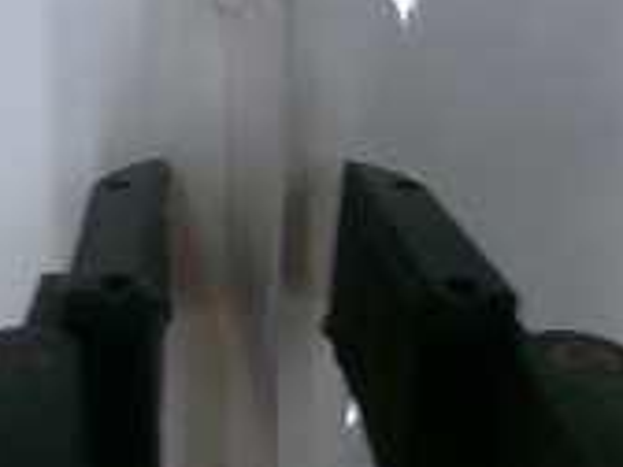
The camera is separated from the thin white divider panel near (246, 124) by 14 centimeters.
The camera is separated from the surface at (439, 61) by 15 centimeters.
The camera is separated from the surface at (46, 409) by 6 centimeters.
